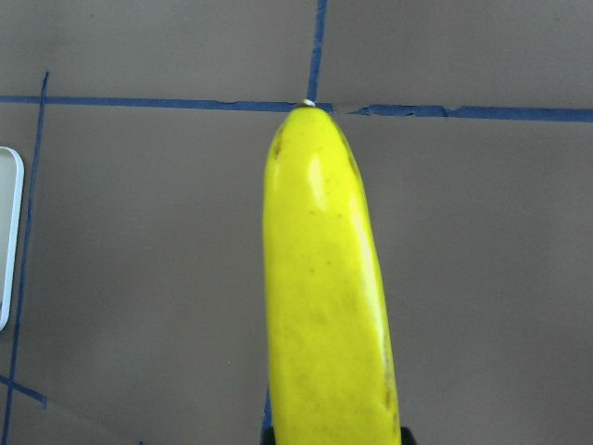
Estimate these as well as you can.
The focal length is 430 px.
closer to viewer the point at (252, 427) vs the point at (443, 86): The point at (443, 86).
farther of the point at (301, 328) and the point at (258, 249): The point at (258, 249).
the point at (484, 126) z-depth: 356 mm.
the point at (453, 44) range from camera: 368 mm.
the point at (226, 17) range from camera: 464 mm.
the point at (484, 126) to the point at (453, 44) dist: 77 mm.
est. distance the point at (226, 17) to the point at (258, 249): 254 mm.
